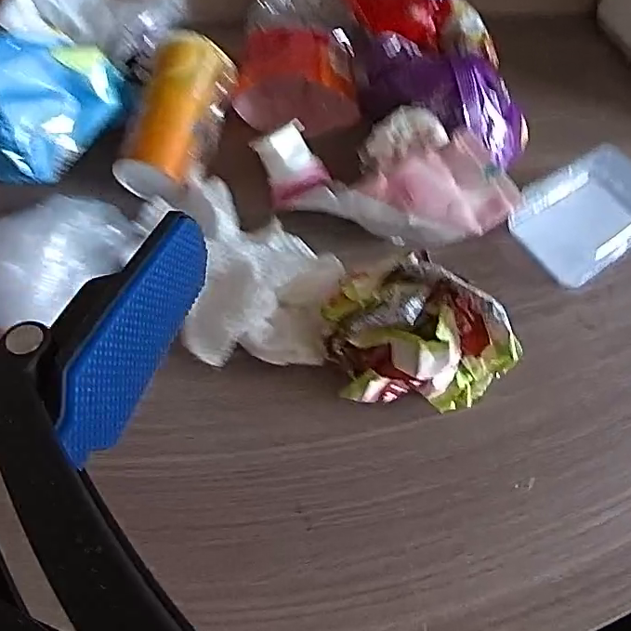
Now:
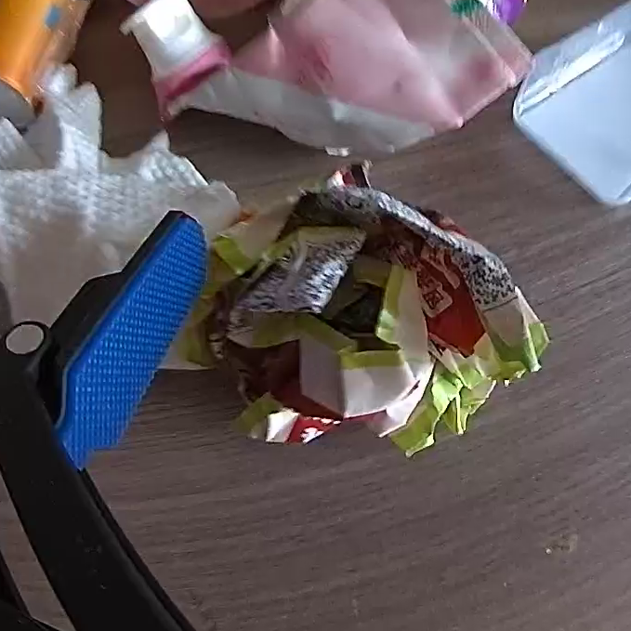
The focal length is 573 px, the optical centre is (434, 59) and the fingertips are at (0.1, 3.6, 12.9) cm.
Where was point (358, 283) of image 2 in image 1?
[425, 313]
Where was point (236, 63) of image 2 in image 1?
[347, 185]
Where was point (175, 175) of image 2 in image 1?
[293, 248]
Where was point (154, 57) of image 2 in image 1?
[273, 168]
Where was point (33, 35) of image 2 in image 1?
[182, 140]
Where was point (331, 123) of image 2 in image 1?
[406, 226]
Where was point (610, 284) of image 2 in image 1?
[562, 333]
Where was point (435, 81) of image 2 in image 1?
[468, 208]
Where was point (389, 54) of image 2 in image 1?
[445, 191]
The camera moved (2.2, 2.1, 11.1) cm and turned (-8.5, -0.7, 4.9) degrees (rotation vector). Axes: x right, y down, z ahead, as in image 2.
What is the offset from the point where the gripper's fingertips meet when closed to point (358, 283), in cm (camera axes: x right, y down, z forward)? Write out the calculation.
Match in image 1: (425, 313)
Lens distortion: large, but it mostly cancels out here
With the camera's turn undone = (425, 313) rotated by (8.5, 0.7, -4.9) degrees = (449, 217)
Parallax in x = 449 - 358 = 91 px
Pixels from centre = 449 - 434 = 15 px
Depth = (focal length * move right - pixels from centre * move ahead) / parallax = (573 * 2.2 - 15 * 11.1) / 91 = (1260.6 - 166.5) / 91 = 1094.1 / 91 = 12.0 cm
Right of the camera ≈ -1.7 cm
Down from the camera ≈ 5.0 cm
From the fingertips = (right, down, depth) - fingertips = (-1.7, 5.0, 12.0) - (0.1, 3.6, 12.9) = (-1.8, 1.4, -0.9) cm
If I closed now, would that point be between the fingertips? maybe
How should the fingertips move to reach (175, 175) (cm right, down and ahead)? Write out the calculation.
Match in image 1: (293, 248)
Lens distortion: too large to triangulate
Estimated depth ≈ 16.2 cm
Right of the camera ≈ -8.1 cm
Down from the camera ≈ 3.6 cm
From the fingertips = (right, down, depth) - fingertips = (-8.1, 3.6, 16.2) - (0.1, 3.6, 12.9) = (-8.2, 0.0, 3.3) cm
If I closed now, would that point be between the fingertips? no
